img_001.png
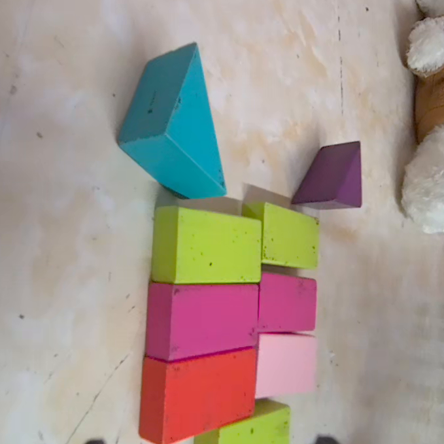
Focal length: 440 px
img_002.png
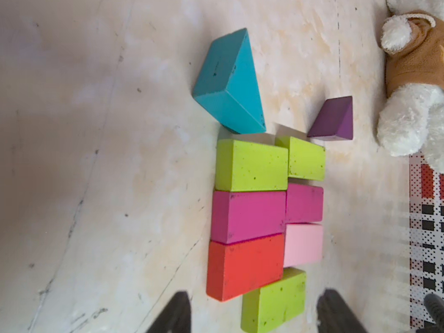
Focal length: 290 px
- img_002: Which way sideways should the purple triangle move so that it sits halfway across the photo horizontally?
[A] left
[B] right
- A
